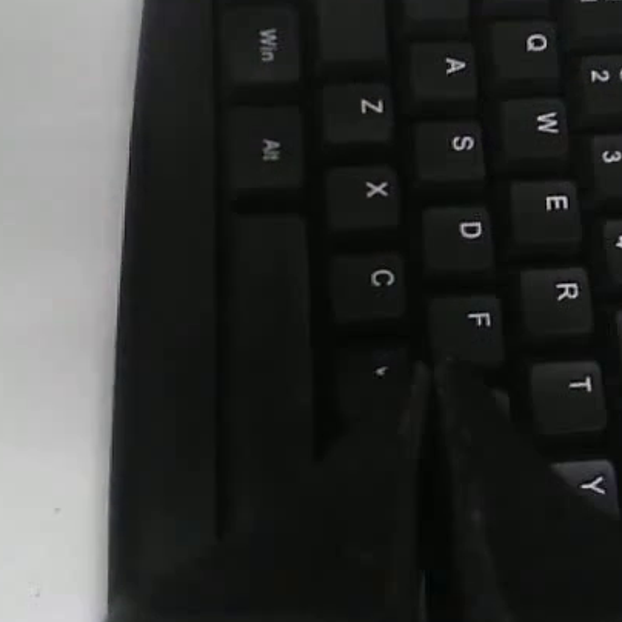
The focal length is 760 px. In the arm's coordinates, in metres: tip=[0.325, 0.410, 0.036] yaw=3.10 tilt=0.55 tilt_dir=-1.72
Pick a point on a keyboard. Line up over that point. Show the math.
Keyboard: pixel (468, 134)
Going straight down, the gripper lands at: (417, 445)
Offset right in the picture ≈ 0.009 m
Offset up in the picture ≈ 0.064 m
Picture right, in the arm's axes = (cos(yaw), sin(yaw)) = (cos(3.10), sin(3.10)) = (-0.999, 0.042)
Picture up, in the arm's axes = (-sin(yaw), cos(yaw)) = (-0.042, -0.999)
Move = offset right × picture right + offset up × picture up = 0.009 × (-0.999, 0.042) + 0.064 × (-0.042, -0.999) = (-0.012, -0.064) m
Goal = tip + move = (0.325, 0.410) + (-0.012, -0.064) = (0.313, 0.346) m
Distance to move = √((-0.012)² + (-0.064)²) = 0.065 m
Lined up to begin with (within 0.02 m)? 0.065 ≥ 0.02, so no
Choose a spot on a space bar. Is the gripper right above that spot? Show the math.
Space bar: pixel (265, 444)
Going straight down, the gripper lands at: (417, 445)
Offset right in the picture ≈ -0.029 m
Offset up in the picture ≈ 0.000 m
Picture right, in the arm's axes = (cos(yaw), sin(yaw)) = (cos(3.10), sin(3.10)) = (-0.999, 0.042)
Picture up, in the arm's axes = (-sin(yaw), cos(yaw)) = (-0.042, -0.999)
Move = offset right × picture right + offset up × picture up = -0.029 × (-0.999, 0.042) + 0.000 × (-0.042, -0.999) = (0.029, -0.001) m
Goal = tip + move = (0.325, 0.410) + (0.029, -0.001) = (0.354, 0.409) m
Distance to move = √(0.029² + (-0.001)²) = 0.029 m
Lined up (within 0.02 m)? 0.029 ≥ 0.02, so no
